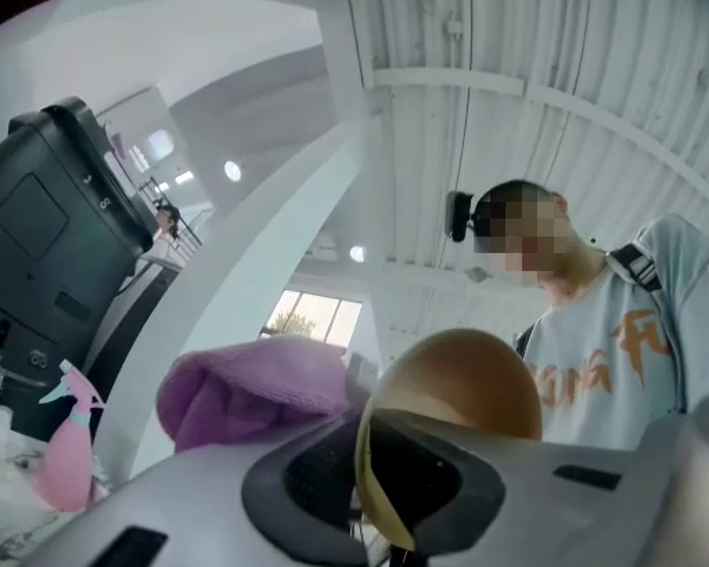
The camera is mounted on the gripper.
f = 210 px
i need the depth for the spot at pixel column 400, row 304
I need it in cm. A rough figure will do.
That's 310 cm.
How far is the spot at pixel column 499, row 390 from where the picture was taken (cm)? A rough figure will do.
The depth is 12 cm.
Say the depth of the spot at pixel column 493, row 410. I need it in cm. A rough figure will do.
I'd say 12 cm.
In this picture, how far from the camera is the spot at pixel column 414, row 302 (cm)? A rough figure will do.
Approximately 293 cm.
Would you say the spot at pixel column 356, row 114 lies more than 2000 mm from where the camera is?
no
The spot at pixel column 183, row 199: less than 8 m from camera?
yes
